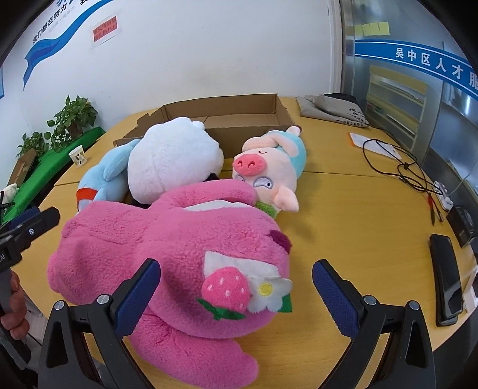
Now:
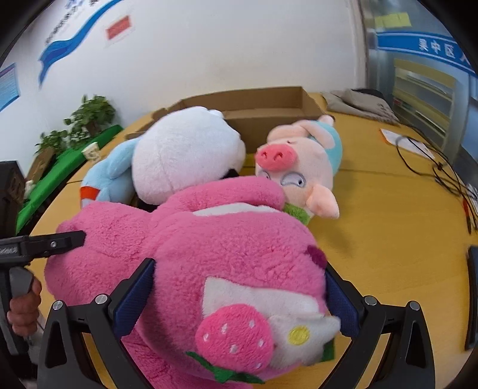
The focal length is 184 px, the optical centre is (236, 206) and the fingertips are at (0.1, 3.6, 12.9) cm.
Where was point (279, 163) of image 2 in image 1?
[252, 170]
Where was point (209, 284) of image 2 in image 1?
[208, 256]
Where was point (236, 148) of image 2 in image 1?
[216, 156]
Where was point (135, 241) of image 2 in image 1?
[139, 230]
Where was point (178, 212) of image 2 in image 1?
[172, 207]
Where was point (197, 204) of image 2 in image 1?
[187, 201]
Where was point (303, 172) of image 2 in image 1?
[271, 176]
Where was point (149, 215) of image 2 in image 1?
[147, 211]
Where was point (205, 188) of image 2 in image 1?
[193, 189]
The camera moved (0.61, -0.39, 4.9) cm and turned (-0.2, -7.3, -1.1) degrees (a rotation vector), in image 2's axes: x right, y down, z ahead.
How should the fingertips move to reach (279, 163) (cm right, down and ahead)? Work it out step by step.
In image 1: (252, 170)
Lens distortion: small
Corrected for the turn = (252, 170) rotated by (0.2, 7.3, 1.1) degrees = (277, 169)
Disparity in y = 169 − 163 = 6 px, too small to triangulate
Depth by eye ≈ 16.9 cm
Right of the camera ≈ 4.1 cm
Down from the camera ≈ -4.1 cm
From the fingertips = (right, down, depth) − fingertips = (4.1, -4.1, 16.9) − (0.1, 3.6, 12.9) = (4.0, -7.7, 4.0) cm
Between the fingers? no
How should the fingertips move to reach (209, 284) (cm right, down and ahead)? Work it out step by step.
In image 1: (208, 256)
Lens distortion: too large to triangulate
Depth by eye ≈ 8.7 cm
Right of the camera ≈ -1.4 cm
Down from the camera ≈ 4.0 cm
From the fingertips = (right, down, depth) − fingertips = (-1.4, 4.0, 8.7) − (0.1, 3.6, 12.9) = (-1.5, 0.4, -4.2) cm
Between the fingers? maybe
